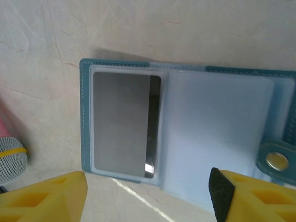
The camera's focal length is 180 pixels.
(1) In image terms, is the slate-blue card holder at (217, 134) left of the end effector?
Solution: no
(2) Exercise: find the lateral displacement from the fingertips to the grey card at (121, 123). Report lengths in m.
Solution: 0.022 to the left
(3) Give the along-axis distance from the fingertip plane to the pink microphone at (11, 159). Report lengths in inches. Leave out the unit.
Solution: 3.5
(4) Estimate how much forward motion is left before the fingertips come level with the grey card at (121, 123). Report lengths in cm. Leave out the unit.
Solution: 6.1
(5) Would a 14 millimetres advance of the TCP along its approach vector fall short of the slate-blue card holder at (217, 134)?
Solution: yes
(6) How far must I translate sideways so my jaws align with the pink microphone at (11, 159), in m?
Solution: 0.153 to the left
